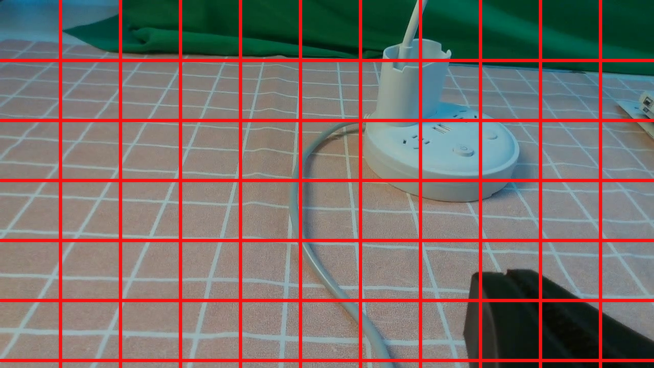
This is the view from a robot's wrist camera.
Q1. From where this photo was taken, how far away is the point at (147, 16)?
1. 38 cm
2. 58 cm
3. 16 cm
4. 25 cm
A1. 2.

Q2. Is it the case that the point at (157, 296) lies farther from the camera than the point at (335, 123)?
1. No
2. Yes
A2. 1.

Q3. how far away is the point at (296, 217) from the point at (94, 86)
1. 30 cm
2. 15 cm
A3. 1.

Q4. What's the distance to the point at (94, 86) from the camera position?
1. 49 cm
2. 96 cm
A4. 1.

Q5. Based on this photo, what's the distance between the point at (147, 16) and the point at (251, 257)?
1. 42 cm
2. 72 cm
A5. 1.

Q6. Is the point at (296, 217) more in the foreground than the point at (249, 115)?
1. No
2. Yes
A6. 2.

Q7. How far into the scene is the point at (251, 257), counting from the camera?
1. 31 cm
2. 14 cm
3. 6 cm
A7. 1.

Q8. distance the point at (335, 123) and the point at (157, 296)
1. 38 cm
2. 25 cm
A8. 2.

